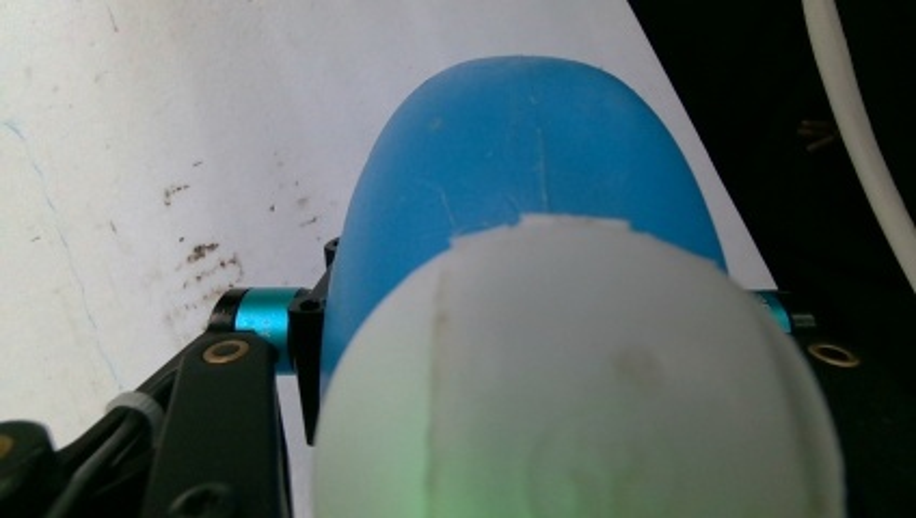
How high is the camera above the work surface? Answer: 220 millimetres
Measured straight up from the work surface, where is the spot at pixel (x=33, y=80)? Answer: 0 millimetres
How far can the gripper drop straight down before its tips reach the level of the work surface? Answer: 109 millimetres
